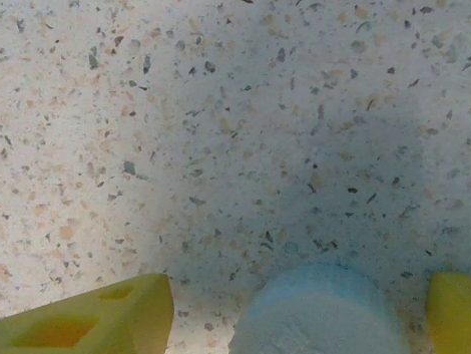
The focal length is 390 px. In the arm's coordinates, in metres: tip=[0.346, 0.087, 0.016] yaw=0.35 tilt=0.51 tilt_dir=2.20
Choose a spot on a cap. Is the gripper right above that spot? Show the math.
Cap: at (317, 331)
Spot straight below the gripper: (300, 290)
Error right in the image ≈ 0.004 m
Error up in the image ≈ -0.010 m
Image right, in the arm's axes = (cos(yaw), sin(yaw)) = (cos(0.35), sin(0.35)) = (0.939, 0.343)
Image up, in the arm's axes = (-sin(yaw), cos(yaw)) = (-0.343, 0.939)
Move = error right * image right + error up * image up = 0.004 * (0.939, 0.343) + (-0.010) * (-0.343, 0.939) = (0.007, -0.008) m
New position = tip + move = (0.346, 0.087) + (0.007, -0.008) = (0.353, 0.079) m
Distance to move = sqrt(0.007^2 + (-0.008)^2) = 0.011 m
Lined up (within 0.02 m)? 0.011 < 0.02, so yes
